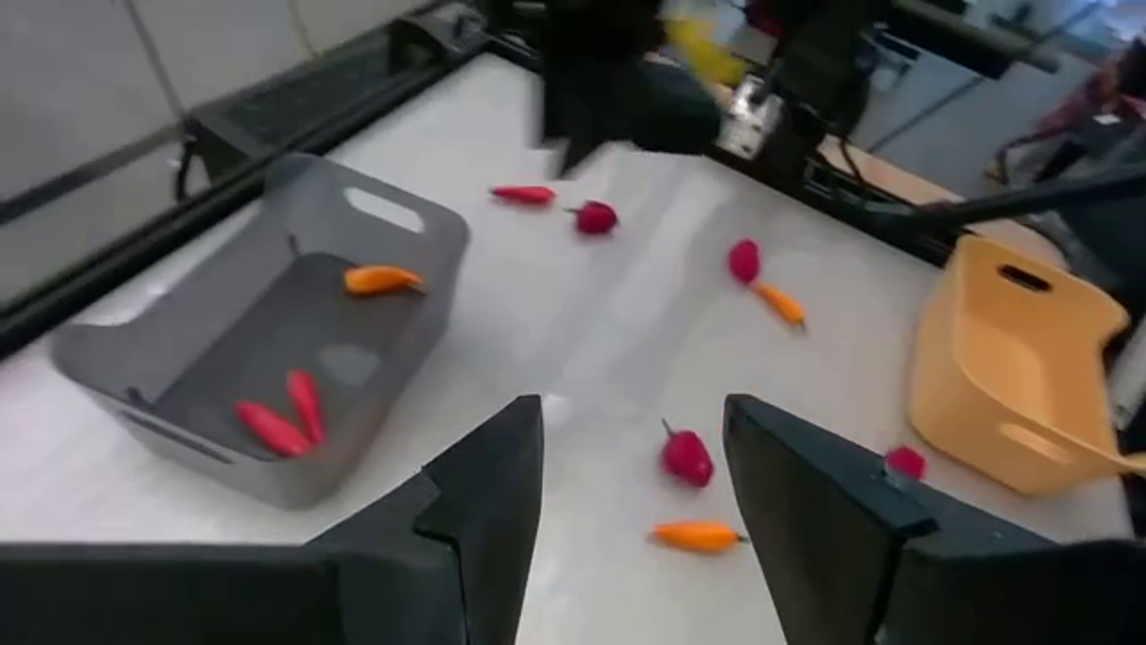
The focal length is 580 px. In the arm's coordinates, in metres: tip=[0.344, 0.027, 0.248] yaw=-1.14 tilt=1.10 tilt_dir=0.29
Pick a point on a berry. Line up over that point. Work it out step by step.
Berry: at (690, 455)
Where the gripper would land: below the picture
Error right in the picture: about 0.121 m
Error up in the picture: about 0.131 m
Picture right, in the arm's axes = (cos(yaw), sin(yaw)) = (cos(-1.14), sin(-1.14)) = (0.418, -0.909)
Picture up, in the arm's axes = (-sin(yaw), cos(yaw)) = (0.909, 0.418)
Move = error right * picture right + error up * picture up = 0.121 * (0.418, -0.909) + 0.131 * (0.909, 0.418) = (0.170, -0.055) m
Target = tip + move = (0.344, 0.027) + (0.170, -0.055) = (0.514, -0.028) m
Length of the move = sqrt(0.170^2 + (-0.055)^2) = 0.179 m
Lined up before the move (within 0.02 m)? 0.179 >= 0.02, so no
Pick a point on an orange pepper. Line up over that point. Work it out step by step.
Orange pepper: at (382, 278)
Where the gripper would land: below the picture
Error right in the picture: about -0.098 m
Error up in the picture: about 0.249 m
Picture right, in the arm's axes = (cos(yaw), sin(yaw)) = (cos(-1.14), sin(-1.14)) = (0.418, -0.909)
Picture up, in the arm's axes = (-sin(yaw), cos(yaw)) = (0.909, 0.418)
Move = error right * picture right + error up * picture up = -0.098 * (0.418, -0.909) + 0.249 * (0.909, 0.418) = (0.185, 0.193) m
Target = tip + move = (0.344, 0.027) + (0.185, 0.193) = (0.529, 0.220) m
Length of the move = sqrt(0.185^2 + 0.193^2) = 0.267 m
Lined up before the move (within 0.02 m)? 0.267 >= 0.02, so no
